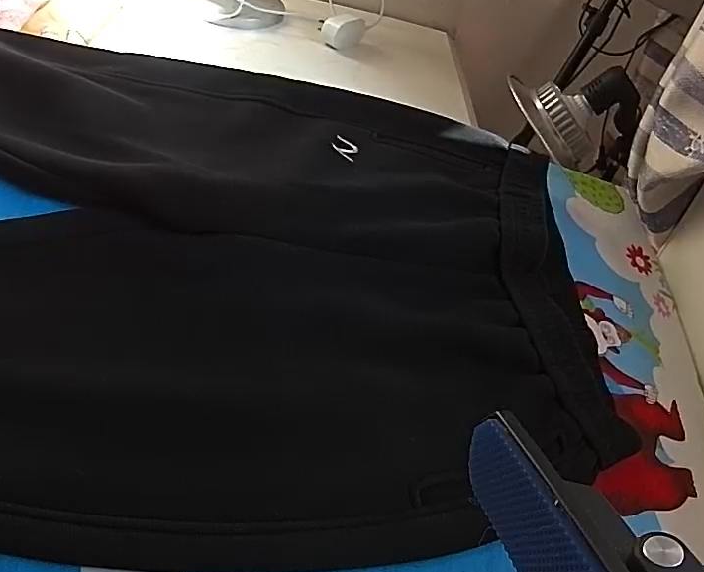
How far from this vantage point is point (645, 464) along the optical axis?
434 mm

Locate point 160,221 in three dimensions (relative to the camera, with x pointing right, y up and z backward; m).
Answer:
(-0.136, 0.046, -0.420)

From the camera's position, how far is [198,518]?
301mm

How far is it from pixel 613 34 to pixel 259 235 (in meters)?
0.729

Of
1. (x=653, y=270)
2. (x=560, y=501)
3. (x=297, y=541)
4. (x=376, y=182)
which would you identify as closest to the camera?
(x=560, y=501)

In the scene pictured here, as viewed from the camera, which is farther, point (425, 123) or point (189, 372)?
point (425, 123)

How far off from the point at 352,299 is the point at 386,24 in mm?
658

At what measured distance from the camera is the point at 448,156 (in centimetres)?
58.1

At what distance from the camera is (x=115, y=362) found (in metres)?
0.343

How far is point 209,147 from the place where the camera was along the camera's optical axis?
1.626ft

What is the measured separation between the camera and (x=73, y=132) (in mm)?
467

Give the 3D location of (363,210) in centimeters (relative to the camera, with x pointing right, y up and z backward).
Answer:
(1.0, 5.9, -47.8)

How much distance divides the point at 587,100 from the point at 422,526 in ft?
2.097

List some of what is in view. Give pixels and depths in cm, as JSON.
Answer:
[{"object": "lamp", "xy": [252, 1], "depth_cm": 82.9}]

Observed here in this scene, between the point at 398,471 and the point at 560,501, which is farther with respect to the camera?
the point at 398,471

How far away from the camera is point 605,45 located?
859 millimetres

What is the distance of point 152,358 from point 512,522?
0.952ft

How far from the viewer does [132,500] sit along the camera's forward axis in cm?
29.6
